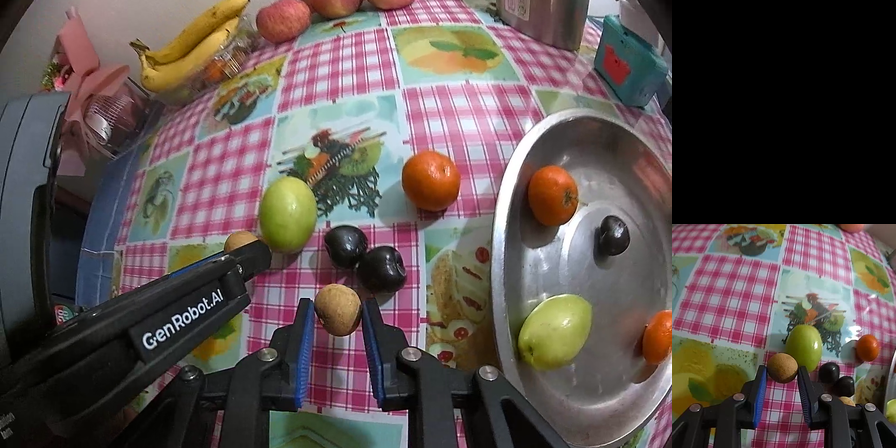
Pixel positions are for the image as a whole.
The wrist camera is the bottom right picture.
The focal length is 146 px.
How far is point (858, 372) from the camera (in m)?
0.18
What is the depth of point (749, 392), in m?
0.09
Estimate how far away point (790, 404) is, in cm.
15.1
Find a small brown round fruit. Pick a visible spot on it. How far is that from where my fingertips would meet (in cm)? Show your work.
Where the fingertips would meet: at (780, 369), depth ≈ 13.1 cm
Small brown round fruit: at (782, 367), depth ≈ 11.6 cm
Ahead = object depth − fingertip depth = 11.6 − 13.1 = -1.5 cm
Right of the fingertips ≈ 0.2 cm
Down from the fingertips ≈ -0.5 cm
Total distance = √(ahead² + right² + down²) = √((-1.5)² + 0.2² + (-0.5)²) = 1.6 cm
